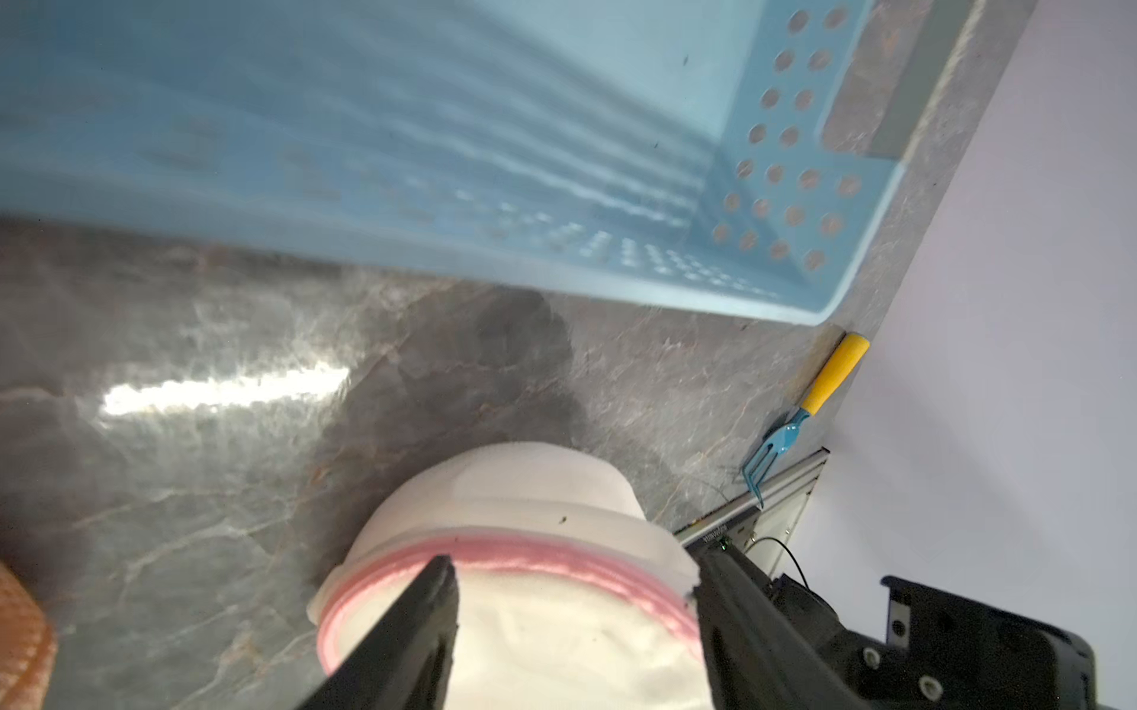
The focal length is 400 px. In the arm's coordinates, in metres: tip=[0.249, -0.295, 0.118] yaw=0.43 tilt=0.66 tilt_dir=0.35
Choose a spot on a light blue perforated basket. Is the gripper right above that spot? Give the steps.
Light blue perforated basket: pixel (582, 146)
Going straight down, the gripper lands at: (423, 379)
Offset right in the image ~ 0.077 m
Offset up in the image ~ 0.078 m
Image right, in the arm's axes = (cos(yaw), sin(yaw)) = (cos(0.43), sin(0.43)) = (0.909, 0.417)
Image up, in the arm's axes = (-sin(yaw), cos(yaw)) = (-0.417, 0.909)
Move = offset right * image right + offset up * image up = 0.077 * (0.909, 0.417) + 0.078 * (-0.417, 0.909) = (0.037, 0.103) m
Target = tip + move = (0.249, -0.295) + (0.037, 0.103) = (0.286, -0.192) m
Length of the move = sqrt(0.037**2 + 0.103**2) = 0.109 m
Lined up (within 0.02 m)? 0.109 >= 0.02, so no
